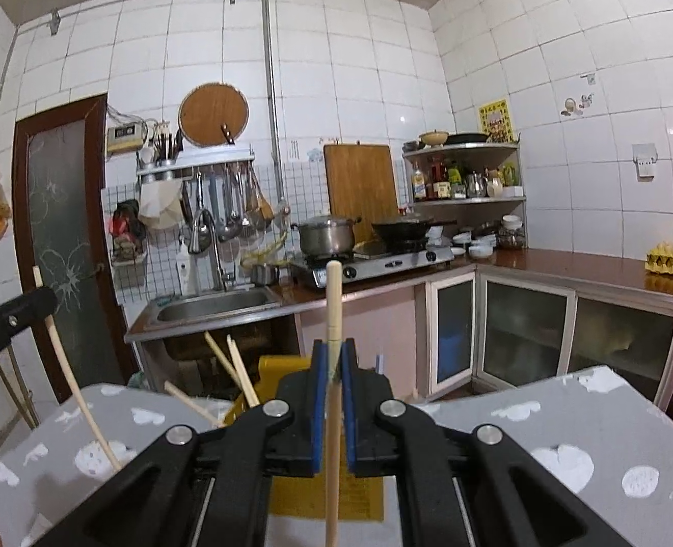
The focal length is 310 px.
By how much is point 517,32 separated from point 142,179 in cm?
230.2

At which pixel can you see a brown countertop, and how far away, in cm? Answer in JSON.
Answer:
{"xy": [580, 263], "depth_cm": 114.9}

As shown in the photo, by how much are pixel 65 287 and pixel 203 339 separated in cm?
97.8

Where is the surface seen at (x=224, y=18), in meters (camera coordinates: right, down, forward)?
(-0.657, -1.503, 1.302)

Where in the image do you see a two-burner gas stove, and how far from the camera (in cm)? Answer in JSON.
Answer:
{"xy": [381, 257], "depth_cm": 135.1}

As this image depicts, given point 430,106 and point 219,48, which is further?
point 430,106

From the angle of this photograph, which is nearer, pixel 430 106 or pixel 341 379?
pixel 341 379

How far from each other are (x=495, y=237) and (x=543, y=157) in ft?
1.95

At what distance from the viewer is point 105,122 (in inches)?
45.73

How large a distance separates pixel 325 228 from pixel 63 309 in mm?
1483

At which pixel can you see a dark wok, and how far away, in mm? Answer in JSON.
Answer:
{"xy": [405, 229], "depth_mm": 1454}

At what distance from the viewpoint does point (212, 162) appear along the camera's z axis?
135.7 centimetres

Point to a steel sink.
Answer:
(218,308)

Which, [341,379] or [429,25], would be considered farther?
[429,25]

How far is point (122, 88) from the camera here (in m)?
1.16

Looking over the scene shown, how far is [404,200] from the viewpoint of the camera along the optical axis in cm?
191.0

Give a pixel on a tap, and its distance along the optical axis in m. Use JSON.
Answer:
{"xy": [217, 263], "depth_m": 1.401}

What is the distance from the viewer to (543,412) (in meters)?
0.35

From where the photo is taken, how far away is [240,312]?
104.4 cm

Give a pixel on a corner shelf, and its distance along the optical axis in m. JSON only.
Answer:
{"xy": [468, 200], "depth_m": 1.642}

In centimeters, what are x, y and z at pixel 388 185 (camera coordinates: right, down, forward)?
(31.5, -53.0, 183.1)

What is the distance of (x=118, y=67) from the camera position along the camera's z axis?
44.06 inches

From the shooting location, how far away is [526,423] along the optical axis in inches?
13.55
